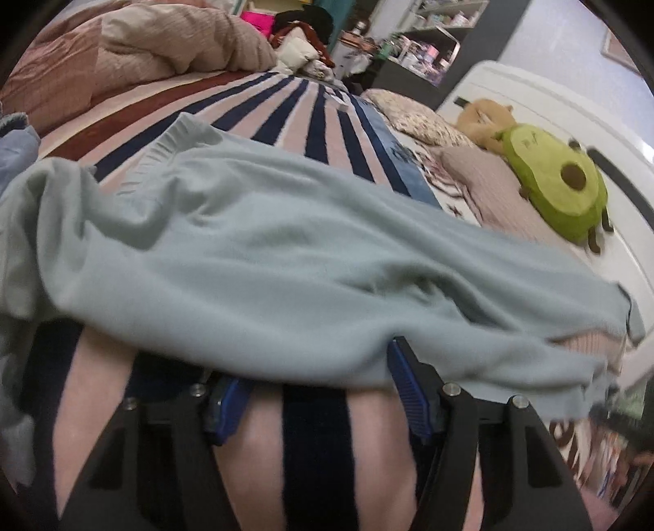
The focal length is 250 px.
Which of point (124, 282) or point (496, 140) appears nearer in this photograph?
point (124, 282)

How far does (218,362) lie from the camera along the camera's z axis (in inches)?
3.57

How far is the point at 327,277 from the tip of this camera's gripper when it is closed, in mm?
38

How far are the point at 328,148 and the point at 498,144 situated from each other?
58.7 cm

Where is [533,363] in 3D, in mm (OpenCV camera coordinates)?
(197, 84, 166)

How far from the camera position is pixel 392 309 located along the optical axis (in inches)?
5.80

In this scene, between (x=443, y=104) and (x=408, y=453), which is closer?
(x=408, y=453)

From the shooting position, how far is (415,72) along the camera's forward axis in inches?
37.36

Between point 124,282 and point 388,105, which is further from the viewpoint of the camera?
point 388,105

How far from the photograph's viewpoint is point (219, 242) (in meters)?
0.138

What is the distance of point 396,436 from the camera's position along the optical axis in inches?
4.19

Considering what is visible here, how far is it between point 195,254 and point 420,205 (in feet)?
0.825

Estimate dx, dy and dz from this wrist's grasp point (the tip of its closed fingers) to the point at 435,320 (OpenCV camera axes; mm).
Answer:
(72, -6, 20)

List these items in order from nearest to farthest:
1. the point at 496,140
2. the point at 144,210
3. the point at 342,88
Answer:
1. the point at 144,210
2. the point at 496,140
3. the point at 342,88

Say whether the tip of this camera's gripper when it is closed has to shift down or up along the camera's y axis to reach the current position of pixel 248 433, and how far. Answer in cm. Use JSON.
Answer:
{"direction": "down", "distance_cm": 3.1}

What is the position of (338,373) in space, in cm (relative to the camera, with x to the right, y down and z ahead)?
(0.6, 4.5, 11.0)

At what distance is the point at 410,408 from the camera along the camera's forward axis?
0.268 ft

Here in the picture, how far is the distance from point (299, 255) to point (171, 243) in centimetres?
8.0

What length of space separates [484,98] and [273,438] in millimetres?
1374

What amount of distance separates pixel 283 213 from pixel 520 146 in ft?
2.230

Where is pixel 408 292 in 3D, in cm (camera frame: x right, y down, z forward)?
(5.8, 1.2, 17.0)

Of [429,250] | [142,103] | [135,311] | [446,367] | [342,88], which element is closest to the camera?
[135,311]

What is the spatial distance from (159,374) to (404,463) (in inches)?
4.92

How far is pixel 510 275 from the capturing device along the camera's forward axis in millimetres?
229

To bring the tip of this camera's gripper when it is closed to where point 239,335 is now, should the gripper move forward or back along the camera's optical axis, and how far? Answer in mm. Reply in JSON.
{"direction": "back", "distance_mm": 32}

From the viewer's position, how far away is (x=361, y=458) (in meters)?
0.094

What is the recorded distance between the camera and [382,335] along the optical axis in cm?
12.7
